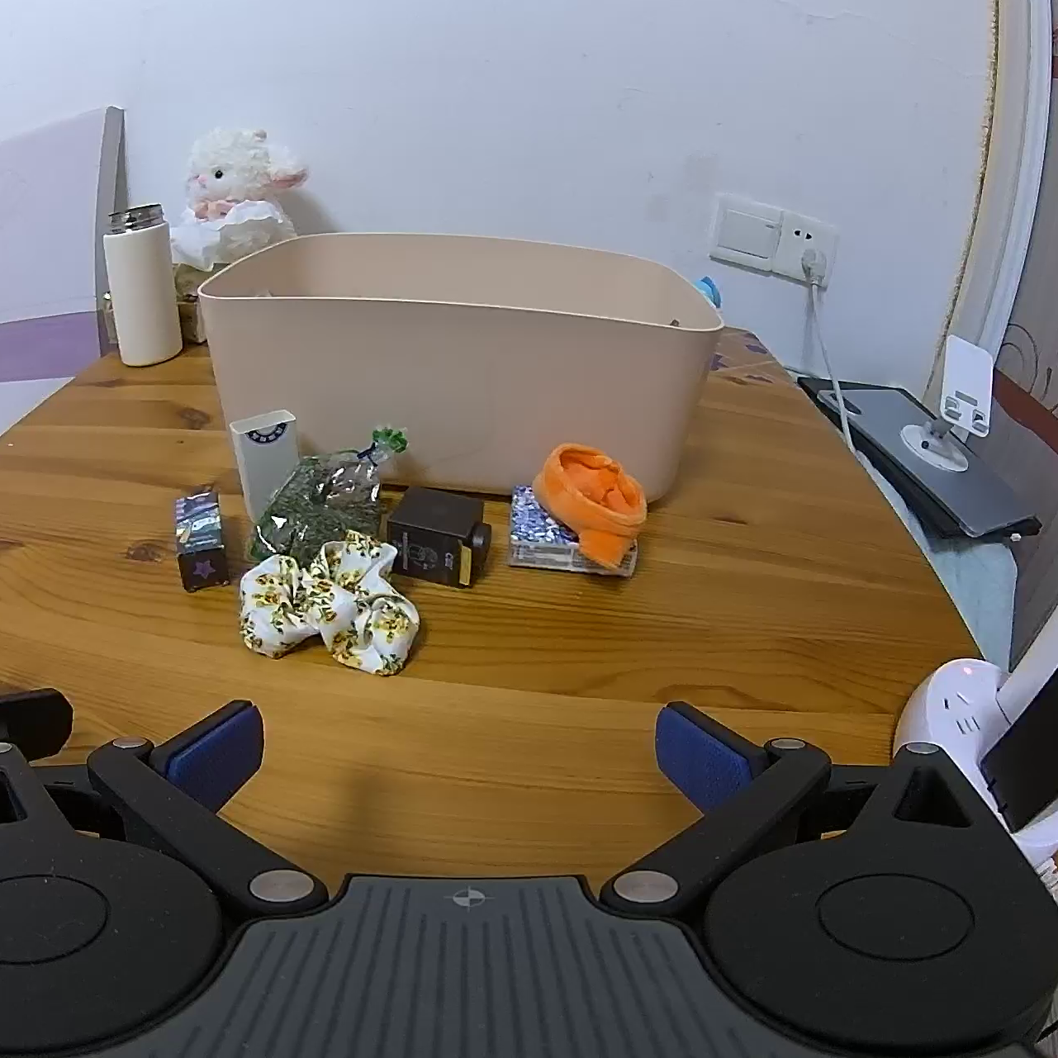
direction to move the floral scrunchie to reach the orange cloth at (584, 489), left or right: right
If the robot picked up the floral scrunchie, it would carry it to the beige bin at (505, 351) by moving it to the right in the frame.
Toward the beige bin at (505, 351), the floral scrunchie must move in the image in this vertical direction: up.
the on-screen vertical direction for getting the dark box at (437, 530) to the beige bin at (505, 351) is up
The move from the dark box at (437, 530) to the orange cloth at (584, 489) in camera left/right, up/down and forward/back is 0.07 meters to the right, 0.02 meters up and 0.02 meters forward.
